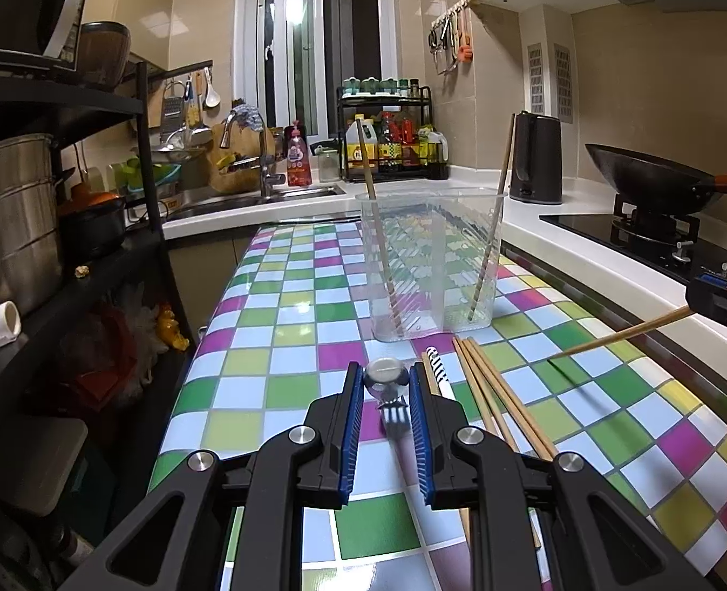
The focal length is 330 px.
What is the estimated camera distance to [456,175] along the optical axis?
1.187m

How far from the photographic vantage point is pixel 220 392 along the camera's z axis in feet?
0.934

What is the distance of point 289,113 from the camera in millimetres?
1359

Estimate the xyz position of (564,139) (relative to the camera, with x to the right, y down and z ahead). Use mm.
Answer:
(694, -547, 908)

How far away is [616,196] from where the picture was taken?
0.576m

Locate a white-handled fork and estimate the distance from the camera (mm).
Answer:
(385, 371), 121 mm

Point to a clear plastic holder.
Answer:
(433,266)

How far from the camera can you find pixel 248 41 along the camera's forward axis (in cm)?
116.6

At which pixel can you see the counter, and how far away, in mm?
[290, 315], 419 mm

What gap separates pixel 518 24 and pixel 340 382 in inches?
52.45

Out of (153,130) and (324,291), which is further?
(153,130)

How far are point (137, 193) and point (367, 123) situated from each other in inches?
38.35

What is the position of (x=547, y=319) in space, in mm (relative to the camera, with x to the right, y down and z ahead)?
(221, 30, 357)

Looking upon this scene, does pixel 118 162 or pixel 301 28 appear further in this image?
pixel 301 28

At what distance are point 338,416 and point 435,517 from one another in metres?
0.143

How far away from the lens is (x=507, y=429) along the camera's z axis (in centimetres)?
22.2

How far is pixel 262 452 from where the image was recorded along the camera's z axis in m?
0.071

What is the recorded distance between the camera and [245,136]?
1086 millimetres

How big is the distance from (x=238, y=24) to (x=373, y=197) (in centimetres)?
152.5

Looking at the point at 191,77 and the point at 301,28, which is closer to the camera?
the point at 191,77
